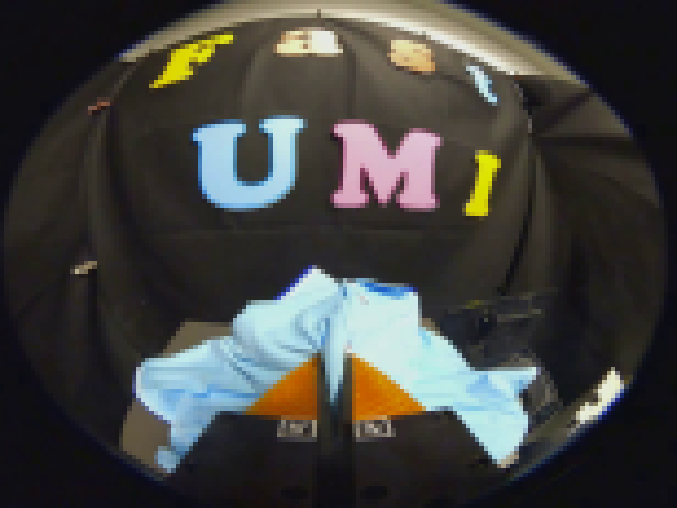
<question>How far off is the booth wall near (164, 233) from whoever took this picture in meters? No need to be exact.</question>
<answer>0.56</answer>
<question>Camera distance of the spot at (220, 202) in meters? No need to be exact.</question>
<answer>0.58</answer>
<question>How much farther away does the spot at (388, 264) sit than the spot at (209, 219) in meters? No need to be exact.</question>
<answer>0.18</answer>
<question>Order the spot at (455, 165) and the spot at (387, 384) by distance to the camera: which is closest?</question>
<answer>spot at (387, 384)</answer>
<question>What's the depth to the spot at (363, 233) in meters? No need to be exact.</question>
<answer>0.71</answer>
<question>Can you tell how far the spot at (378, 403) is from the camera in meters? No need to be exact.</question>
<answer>0.08</answer>
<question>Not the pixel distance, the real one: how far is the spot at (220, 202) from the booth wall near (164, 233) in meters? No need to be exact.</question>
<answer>0.22</answer>
